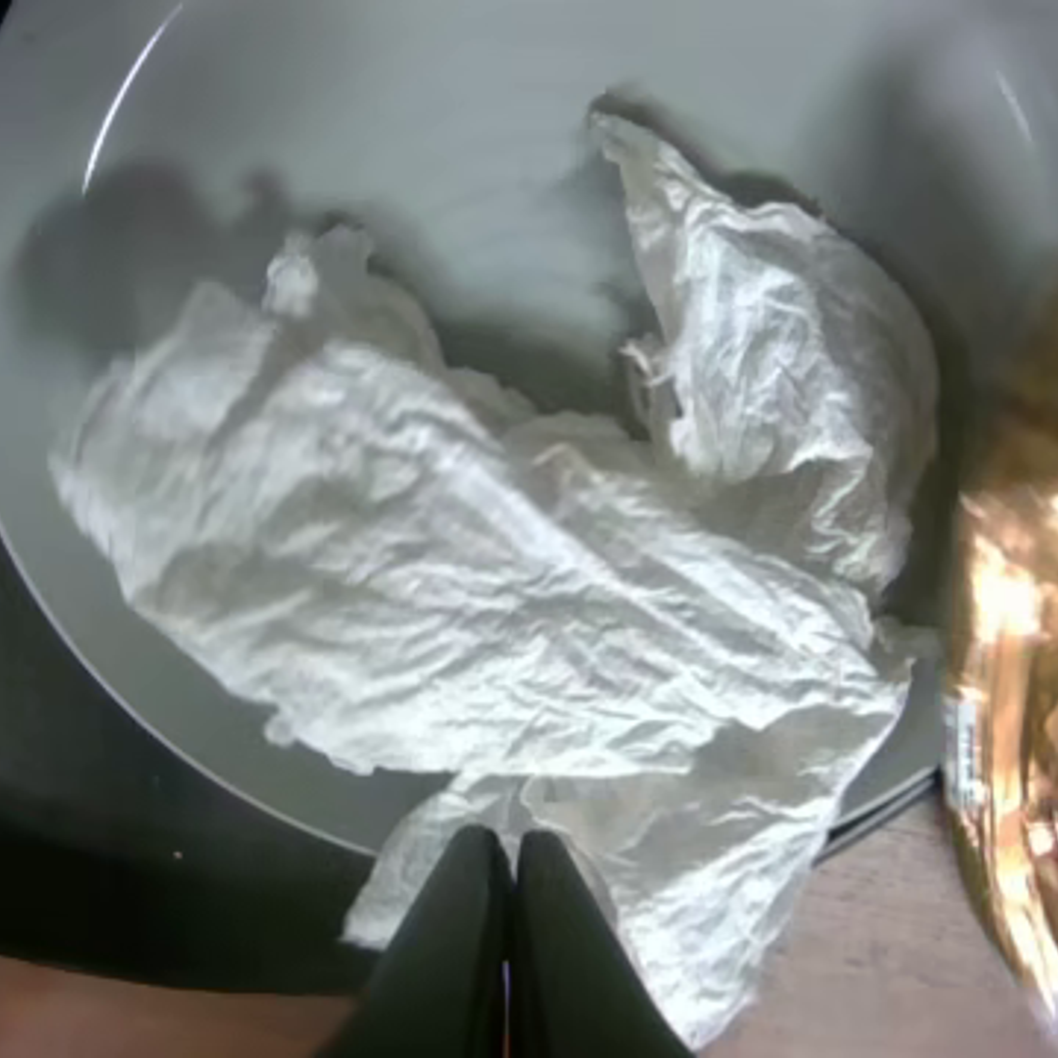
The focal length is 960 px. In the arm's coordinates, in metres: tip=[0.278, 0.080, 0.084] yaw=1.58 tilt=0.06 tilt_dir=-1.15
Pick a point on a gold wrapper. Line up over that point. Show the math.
Gold wrapper: pixel (1056, 768)
Spot straight below the gripper: (526, 597)
Offset right in the picture ≈ 0.093 m
Offset up in the picture ≈ -0.037 m
Picture right, in the arm's axes = (cos(yaw), sin(yaw)) = (cos(1.58), sin(1.58)) = (-0.009, 1.000)
Picture up, in the arm's axes = (-sin(yaw), cos(yaw)) = (-1.000, -0.009)
Move = offset right × picture right + offset up × picture up = 0.093 × (-0.009, 1.000) + (-0.037) × (-1.000, -0.009) = (0.036, 0.093) m
Goal = tip + move = (0.278, 0.080) + (0.036, 0.093) = (0.314, 0.173) m
Length of the move = √(0.036² + 0.093²) = 0.100 m
Lined up to begin with (within 0.02 m)? 0.100 ≥ 0.02, so no
